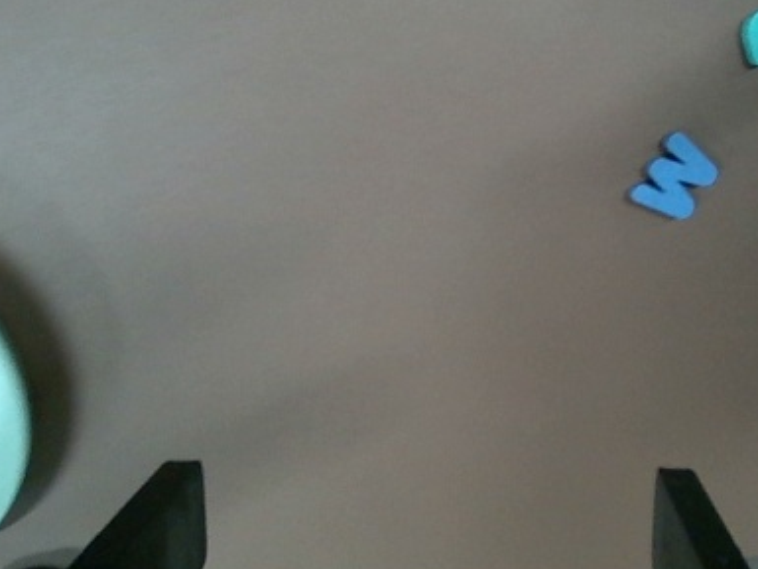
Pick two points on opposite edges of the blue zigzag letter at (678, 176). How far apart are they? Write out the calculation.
Real size ≈ 3.7 cm
Endpoints: (655, 212), (698, 148)
Apparent size = sqrt((698 - 655)^2 + (212 - 148)^2) = 77 px
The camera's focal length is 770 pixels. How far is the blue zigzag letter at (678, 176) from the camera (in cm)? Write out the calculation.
Distance from the camera = focal length * real size / apparent size = 770 * 3.7 / 77 = 37.0 cm
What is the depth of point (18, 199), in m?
0.36
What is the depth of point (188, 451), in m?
0.40
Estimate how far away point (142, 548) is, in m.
0.12
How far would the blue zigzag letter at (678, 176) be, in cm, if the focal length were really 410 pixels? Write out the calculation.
Distance from the camera = focal length * real size / apparent size = 410 * 3.7 / 77 = 19.7 cm
